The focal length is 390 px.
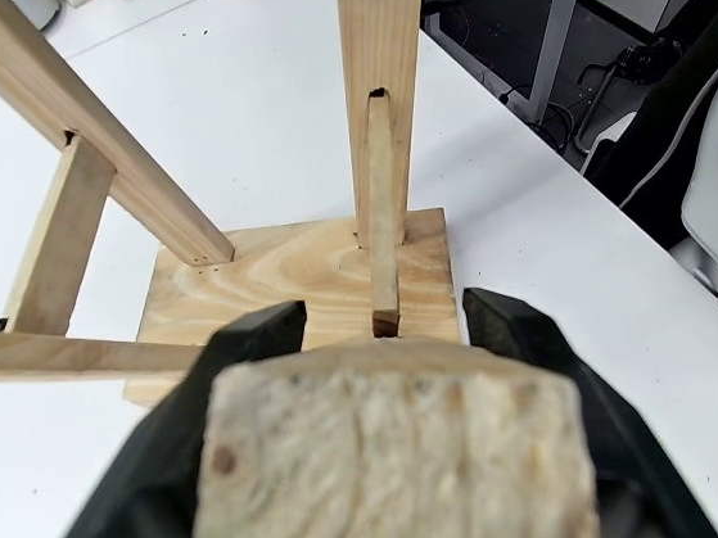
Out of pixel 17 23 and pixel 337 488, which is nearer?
pixel 337 488

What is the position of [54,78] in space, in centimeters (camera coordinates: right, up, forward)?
(-12.0, 7.5, 16.1)

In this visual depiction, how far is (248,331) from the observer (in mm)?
77

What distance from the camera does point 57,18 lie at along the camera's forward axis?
0.550 m

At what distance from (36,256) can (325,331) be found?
0.131 m

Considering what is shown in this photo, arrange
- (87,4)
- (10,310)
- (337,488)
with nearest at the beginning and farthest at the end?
(337,488) → (10,310) → (87,4)

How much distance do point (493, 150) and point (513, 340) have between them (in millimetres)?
294

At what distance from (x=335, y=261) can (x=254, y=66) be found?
28.8 centimetres

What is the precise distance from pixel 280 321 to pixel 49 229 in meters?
0.112

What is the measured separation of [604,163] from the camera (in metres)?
0.460

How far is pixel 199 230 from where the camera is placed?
0.252 meters

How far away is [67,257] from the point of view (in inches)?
5.90

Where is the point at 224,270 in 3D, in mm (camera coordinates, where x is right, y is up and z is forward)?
(-99, -1, 288)

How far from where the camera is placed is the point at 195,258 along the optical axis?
0.280 metres

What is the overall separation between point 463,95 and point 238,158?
21.4 centimetres

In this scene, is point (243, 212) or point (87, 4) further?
point (87, 4)

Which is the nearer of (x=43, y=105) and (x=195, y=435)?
(x=195, y=435)

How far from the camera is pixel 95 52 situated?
494 millimetres

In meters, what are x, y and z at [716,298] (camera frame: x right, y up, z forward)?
(0.237, -0.020, 0.253)

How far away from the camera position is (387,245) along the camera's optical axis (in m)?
0.110

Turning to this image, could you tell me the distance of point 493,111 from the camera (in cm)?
34.8

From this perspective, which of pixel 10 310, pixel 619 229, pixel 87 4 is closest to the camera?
pixel 10 310

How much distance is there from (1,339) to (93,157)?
0.326 feet
